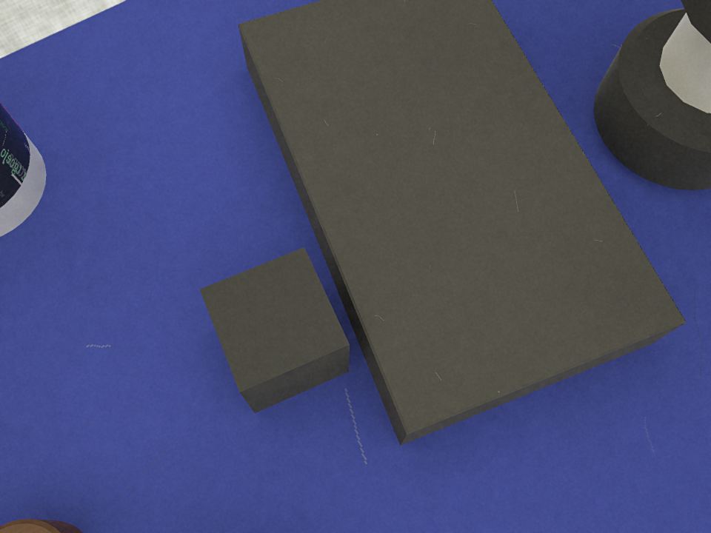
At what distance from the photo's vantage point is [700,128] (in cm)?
24.0

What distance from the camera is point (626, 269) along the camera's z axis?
0.226 m

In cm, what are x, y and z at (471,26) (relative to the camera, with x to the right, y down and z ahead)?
(4.7, -9.7, 26.5)

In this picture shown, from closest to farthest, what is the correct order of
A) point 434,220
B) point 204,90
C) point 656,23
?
1. point 434,220
2. point 656,23
3. point 204,90

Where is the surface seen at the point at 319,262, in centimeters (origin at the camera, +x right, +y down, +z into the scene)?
(-1.4, -0.2, 25.5)

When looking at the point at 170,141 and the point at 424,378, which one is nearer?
the point at 424,378

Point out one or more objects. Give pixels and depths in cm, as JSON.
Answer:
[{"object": "box", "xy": [450, 204], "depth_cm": 23.4}]

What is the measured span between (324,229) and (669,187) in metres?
0.143

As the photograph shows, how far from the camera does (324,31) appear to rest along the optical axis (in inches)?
10.36

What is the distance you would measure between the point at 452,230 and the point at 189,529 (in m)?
0.134

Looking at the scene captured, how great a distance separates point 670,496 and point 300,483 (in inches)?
4.97

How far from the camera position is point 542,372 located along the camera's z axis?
21.2 cm

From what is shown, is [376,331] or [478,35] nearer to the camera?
[376,331]

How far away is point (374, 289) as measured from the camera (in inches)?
8.72

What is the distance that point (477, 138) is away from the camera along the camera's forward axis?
0.805ft

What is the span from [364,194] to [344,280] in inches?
1.33

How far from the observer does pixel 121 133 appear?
0.906 feet

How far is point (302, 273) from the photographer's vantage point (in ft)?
0.702
